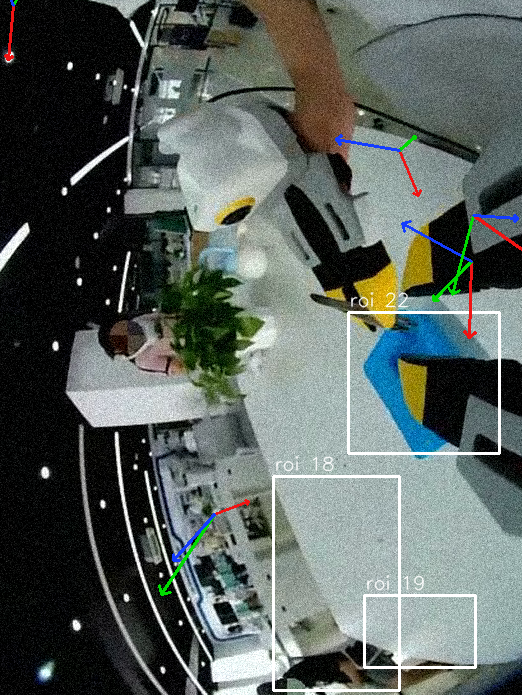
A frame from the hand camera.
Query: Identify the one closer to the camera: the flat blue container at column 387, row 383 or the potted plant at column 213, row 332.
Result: the flat blue container
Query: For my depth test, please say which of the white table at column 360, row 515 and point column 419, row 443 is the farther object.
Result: the white table at column 360, row 515
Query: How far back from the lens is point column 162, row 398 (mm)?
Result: 2982 millimetres
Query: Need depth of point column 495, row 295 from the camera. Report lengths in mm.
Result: 215 millimetres
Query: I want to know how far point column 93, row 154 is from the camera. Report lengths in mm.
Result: 3078 millimetres
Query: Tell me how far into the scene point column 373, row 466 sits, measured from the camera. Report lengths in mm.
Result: 457 millimetres
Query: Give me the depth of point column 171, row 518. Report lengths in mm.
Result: 4491 millimetres
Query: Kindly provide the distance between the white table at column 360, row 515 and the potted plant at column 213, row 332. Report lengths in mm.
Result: 565 millimetres
